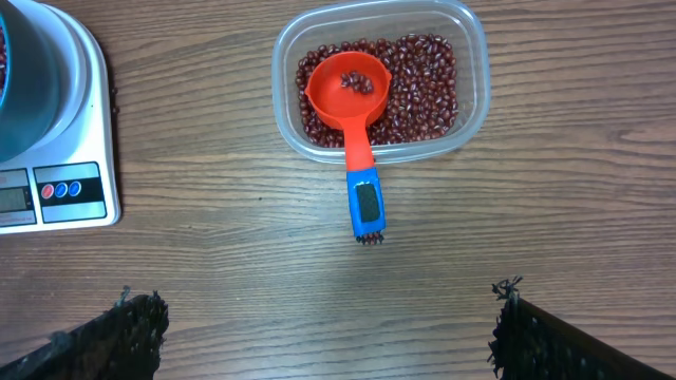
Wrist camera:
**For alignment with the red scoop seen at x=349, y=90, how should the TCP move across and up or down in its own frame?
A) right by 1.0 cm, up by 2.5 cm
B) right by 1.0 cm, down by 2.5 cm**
A

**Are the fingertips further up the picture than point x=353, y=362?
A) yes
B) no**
A

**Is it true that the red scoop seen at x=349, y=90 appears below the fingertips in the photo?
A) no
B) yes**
A

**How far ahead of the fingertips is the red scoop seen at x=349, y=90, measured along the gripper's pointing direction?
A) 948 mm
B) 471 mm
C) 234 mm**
C

